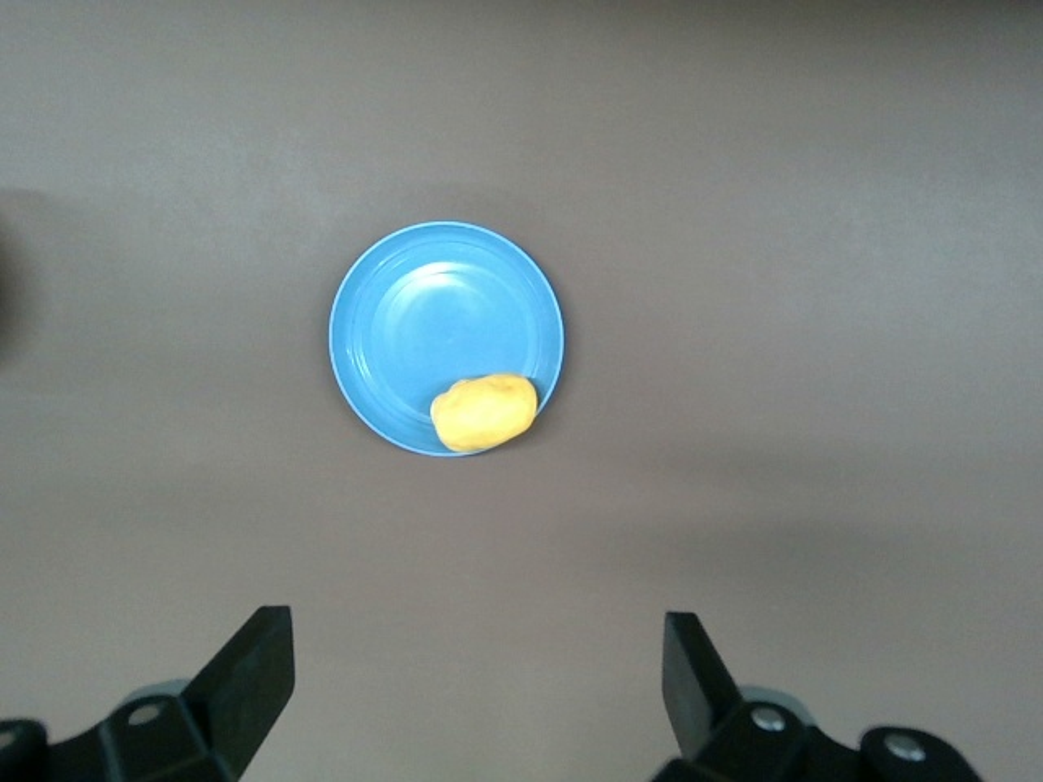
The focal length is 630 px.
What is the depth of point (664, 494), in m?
0.580
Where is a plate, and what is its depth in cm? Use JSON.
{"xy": [426, 326], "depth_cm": 55.5}
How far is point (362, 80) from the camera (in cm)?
53.0
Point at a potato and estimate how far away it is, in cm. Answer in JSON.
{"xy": [484, 412], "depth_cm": 51.5}
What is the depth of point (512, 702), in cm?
61.1
